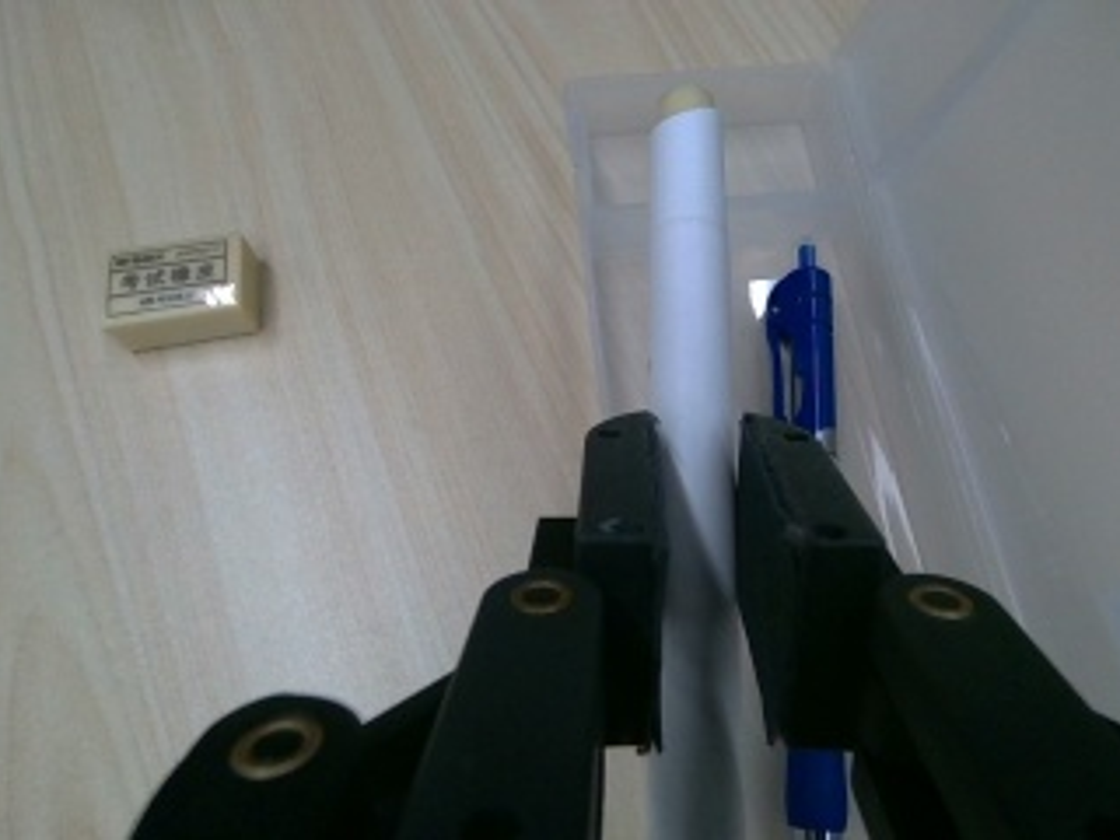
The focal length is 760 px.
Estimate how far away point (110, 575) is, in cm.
16.5
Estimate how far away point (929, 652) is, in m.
0.060
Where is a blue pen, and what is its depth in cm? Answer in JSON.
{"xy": [796, 316], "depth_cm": 18.4}
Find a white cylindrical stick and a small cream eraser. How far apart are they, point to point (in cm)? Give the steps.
White cylindrical stick: pixel (694, 768), depth ≈ 7.9 cm
Small cream eraser: pixel (183, 295), depth ≈ 17.8 cm
Gap in the image plane ≈ 12.8 cm
Depth gap = 17.8 − 7.9 = 9.9 cm
Straight-line distance = √(gap in the image plane² + depth gap²) = √(12.8² + 9.9²) = 16.2 cm
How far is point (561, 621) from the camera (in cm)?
6.4
